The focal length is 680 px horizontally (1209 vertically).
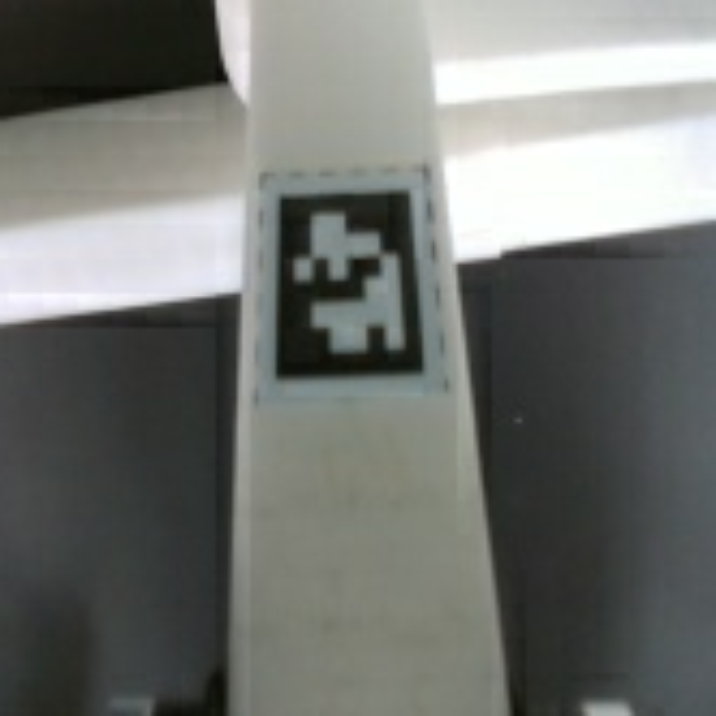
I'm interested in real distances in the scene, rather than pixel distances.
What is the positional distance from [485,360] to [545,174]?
0.077m

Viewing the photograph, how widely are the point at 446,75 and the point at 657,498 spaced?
0.566 ft

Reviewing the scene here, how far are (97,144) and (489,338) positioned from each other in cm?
13.8

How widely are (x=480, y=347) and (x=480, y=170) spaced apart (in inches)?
2.98

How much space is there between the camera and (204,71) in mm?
200

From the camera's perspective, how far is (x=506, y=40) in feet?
0.592

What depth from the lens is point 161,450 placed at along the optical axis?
27.8 centimetres

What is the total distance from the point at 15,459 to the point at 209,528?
8.2 centimetres

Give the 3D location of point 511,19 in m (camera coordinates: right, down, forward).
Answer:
(0.040, -0.050, 0.184)

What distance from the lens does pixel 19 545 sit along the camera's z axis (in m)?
0.306

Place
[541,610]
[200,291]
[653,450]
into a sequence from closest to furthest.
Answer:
1. [200,291]
2. [653,450]
3. [541,610]

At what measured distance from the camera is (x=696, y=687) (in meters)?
0.365

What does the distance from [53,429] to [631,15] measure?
8.83 inches

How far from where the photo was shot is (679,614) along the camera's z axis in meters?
0.333

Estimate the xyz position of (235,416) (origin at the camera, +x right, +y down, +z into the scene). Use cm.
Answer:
(-4.9, 1.3, 26.7)

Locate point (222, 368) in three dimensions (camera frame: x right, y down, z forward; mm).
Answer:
(-52, 2, 256)

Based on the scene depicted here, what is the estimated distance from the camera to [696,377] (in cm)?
26.2

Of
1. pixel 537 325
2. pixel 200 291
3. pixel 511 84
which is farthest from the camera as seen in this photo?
pixel 537 325

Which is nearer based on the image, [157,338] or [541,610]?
[157,338]

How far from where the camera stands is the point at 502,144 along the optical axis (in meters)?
0.179

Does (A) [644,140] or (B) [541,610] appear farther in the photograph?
(B) [541,610]

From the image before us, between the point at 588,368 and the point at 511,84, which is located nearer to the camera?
the point at 511,84

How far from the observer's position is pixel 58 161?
0.638ft
